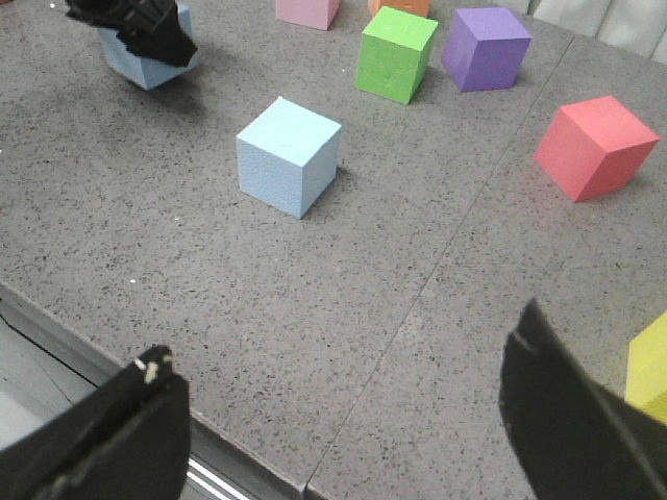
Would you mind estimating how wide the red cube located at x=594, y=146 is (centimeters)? 8.9 centimeters
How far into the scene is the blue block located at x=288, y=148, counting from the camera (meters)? 0.381 meters
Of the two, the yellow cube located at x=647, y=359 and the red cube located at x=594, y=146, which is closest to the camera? The yellow cube
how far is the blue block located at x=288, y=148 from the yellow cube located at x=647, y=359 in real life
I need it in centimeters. 28.2 centimeters
